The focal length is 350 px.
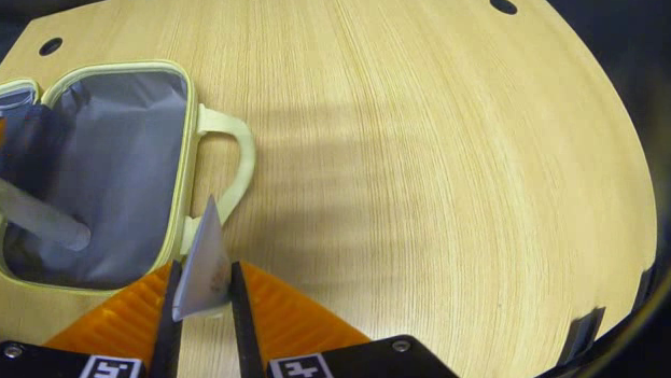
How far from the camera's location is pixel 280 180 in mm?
370

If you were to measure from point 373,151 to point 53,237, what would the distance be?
347mm

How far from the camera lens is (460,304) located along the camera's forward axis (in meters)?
0.33

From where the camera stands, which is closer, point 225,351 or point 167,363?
point 167,363

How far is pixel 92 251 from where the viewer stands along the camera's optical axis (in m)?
0.30

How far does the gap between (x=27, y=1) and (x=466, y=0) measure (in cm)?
86.6

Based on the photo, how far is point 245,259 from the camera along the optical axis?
0.33m

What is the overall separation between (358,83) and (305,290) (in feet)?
0.92

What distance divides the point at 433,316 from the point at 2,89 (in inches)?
25.29

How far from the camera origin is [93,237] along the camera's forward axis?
305 millimetres

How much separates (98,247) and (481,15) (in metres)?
0.68

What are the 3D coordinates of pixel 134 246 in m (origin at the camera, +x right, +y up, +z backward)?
(-0.197, -0.075, -0.311)

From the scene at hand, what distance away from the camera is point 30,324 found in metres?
0.26

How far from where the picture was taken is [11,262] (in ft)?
0.77

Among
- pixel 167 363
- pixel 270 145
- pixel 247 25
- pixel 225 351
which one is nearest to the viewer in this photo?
pixel 167 363

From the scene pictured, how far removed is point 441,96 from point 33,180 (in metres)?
0.51

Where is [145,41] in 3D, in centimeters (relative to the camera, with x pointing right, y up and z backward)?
(-28.6, 26.2, -43.8)

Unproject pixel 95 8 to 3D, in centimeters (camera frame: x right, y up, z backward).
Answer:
(-44.7, 39.9, -46.9)

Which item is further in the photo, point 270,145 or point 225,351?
point 270,145

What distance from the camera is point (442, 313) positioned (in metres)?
0.33

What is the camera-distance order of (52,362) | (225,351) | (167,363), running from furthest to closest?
(225,351) > (167,363) > (52,362)

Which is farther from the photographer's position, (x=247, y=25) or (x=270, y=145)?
(x=247, y=25)

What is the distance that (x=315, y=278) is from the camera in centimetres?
33.3
